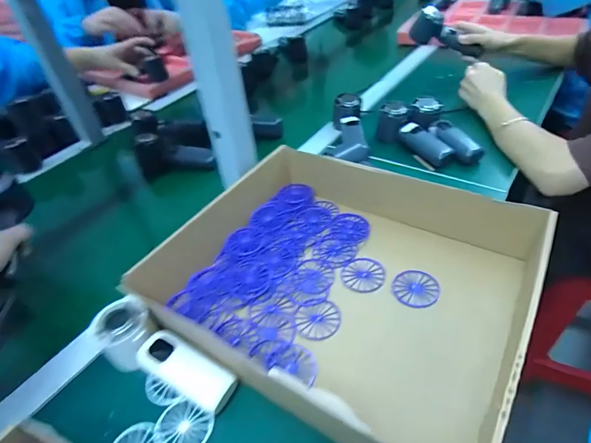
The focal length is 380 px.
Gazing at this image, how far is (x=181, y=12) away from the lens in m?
0.39

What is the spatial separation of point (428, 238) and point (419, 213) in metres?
0.04

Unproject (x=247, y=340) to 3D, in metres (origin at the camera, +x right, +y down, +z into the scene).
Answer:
(-0.050, 0.126, 0.395)

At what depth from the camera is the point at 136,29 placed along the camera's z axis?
1.01 m

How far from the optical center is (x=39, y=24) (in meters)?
0.66

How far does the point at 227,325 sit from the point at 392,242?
316mm

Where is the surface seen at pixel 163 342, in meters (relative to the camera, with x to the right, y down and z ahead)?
(-0.130, 0.119, 0.369)

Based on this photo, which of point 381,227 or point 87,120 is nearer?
point 381,227

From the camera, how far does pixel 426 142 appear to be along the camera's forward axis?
0.61 meters

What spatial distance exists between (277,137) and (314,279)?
0.34m

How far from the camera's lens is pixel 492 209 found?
0.55 m

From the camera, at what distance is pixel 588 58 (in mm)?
729

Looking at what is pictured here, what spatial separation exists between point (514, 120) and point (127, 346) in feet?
2.05

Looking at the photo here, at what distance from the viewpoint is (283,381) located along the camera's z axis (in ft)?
0.93

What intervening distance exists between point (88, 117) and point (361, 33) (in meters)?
0.88

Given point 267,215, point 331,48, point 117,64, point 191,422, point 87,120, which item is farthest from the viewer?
point 331,48

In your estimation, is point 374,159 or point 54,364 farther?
point 374,159

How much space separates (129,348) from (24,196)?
25.8 cm

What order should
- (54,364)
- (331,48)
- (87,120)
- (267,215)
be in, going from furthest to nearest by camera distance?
(331,48), (87,120), (267,215), (54,364)

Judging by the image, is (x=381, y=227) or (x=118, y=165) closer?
(x=381, y=227)

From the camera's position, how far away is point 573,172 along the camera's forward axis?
19.86 inches

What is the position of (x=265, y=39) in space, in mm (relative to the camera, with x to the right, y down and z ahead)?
(-105, -644, 1327)

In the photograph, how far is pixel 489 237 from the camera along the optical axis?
55.1 cm
